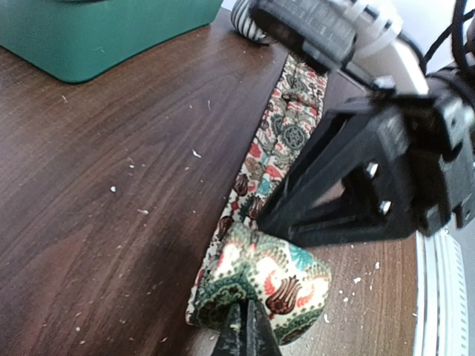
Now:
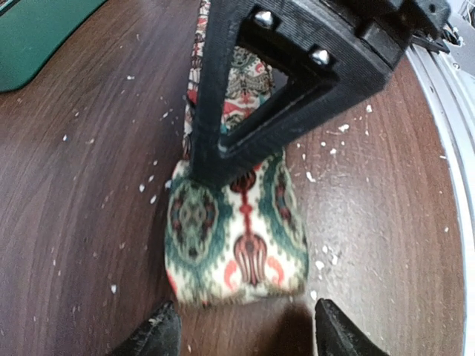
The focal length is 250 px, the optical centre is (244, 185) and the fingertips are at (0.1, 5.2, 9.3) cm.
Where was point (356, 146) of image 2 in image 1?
[361, 298]
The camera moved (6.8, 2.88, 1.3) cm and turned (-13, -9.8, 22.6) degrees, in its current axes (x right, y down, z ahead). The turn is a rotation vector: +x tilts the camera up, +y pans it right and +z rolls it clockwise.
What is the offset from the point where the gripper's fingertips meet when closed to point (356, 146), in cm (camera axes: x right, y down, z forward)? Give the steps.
In image 1: (361, 298)
Lens distortion: too large to triangulate
Depth by eye ≈ 14.4 cm
Right of the camera ≈ 7.0 cm
Down from the camera ≈ -2.4 cm
From the fingertips = (right, down, depth) − fingertips = (7.0, -2.4, 14.4) − (0.1, 5.2, 9.3) = (6.9, -7.6, 5.1) cm
Between the fingers? no
